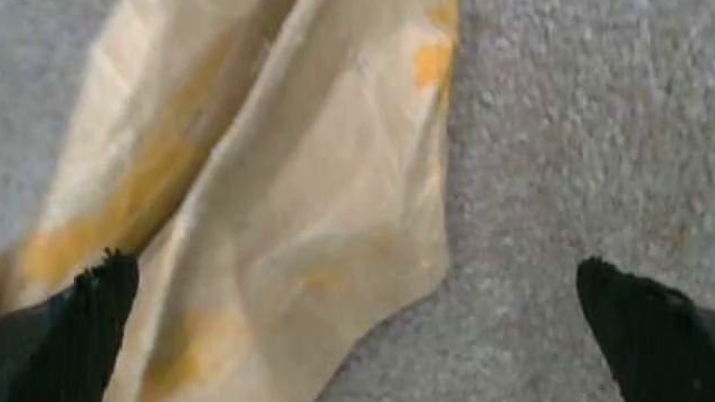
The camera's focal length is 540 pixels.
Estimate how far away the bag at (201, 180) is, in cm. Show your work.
True span ~ 9.8 cm
Opposite edges: (74, 108), (414, 301)
Span in pixels = sqrt((414 - 74)**2 + (301 - 108)**2) = 391 px
Distance = focal length * true span / span in pixels = 540 * 9.8 / 391 = 13.5 cm
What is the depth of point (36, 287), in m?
0.148
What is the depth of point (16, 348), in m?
0.087
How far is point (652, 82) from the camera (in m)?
0.141
